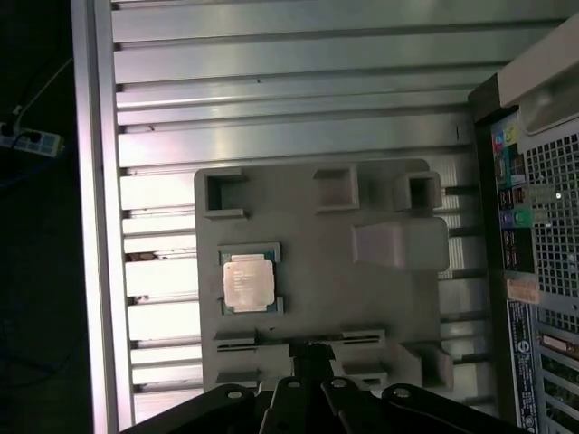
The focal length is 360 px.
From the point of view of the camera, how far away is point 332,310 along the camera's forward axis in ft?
1.063

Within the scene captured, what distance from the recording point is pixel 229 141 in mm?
334

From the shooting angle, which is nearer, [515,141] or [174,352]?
[515,141]

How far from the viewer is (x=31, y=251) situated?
111.7 cm

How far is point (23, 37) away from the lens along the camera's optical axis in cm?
116.0

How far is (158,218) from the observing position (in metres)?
0.330

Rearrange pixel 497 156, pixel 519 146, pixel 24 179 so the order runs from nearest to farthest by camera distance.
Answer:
pixel 519 146
pixel 497 156
pixel 24 179

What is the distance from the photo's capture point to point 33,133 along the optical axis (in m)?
1.119

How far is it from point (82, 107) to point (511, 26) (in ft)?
1.370

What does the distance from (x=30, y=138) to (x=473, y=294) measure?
1302mm

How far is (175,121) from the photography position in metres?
0.335

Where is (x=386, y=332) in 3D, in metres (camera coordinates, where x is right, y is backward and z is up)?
(0.090, -0.325, -0.100)

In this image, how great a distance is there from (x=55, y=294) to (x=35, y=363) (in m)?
0.228

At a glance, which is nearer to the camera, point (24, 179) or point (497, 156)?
point (497, 156)

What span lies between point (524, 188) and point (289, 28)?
9.92 inches

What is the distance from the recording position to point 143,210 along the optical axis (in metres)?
0.332

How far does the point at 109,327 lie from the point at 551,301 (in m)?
0.369

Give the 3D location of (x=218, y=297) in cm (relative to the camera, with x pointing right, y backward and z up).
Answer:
(-6.2, -32.0, -6.7)

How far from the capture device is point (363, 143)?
1.107 ft

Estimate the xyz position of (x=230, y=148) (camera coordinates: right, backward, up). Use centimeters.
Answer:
(-5.4, -33.4, 6.8)

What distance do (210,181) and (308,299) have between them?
0.444ft

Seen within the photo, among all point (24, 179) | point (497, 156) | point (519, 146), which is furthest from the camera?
point (24, 179)
